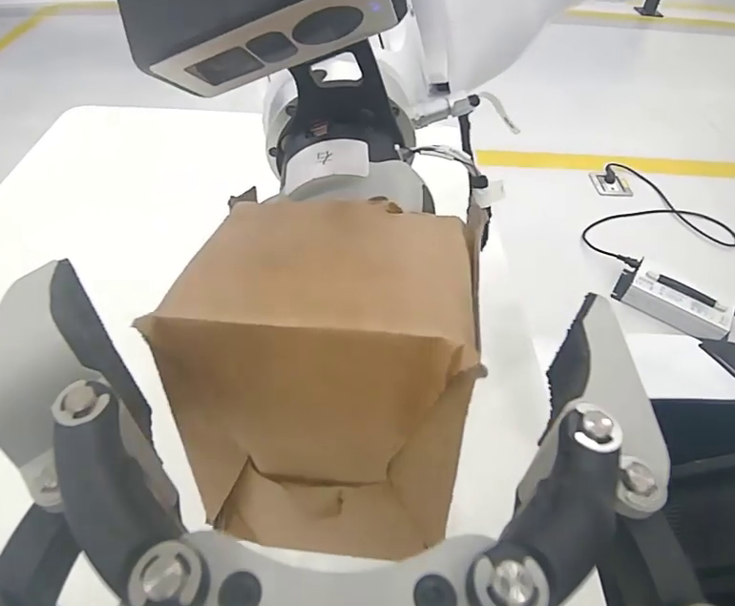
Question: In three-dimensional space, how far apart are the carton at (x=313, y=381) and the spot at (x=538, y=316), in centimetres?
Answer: Estimated: 122.1 centimetres.

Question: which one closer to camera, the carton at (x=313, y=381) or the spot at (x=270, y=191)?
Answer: It looks like the carton at (x=313, y=381) is nearer.

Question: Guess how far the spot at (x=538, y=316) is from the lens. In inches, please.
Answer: Maybe 48.6 inches.

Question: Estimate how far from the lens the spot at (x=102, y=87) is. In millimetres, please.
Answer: Somewhere near 1878 millimetres.

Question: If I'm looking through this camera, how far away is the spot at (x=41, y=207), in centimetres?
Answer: About 48.7 centimetres from the camera.

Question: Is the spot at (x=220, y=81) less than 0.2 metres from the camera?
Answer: yes

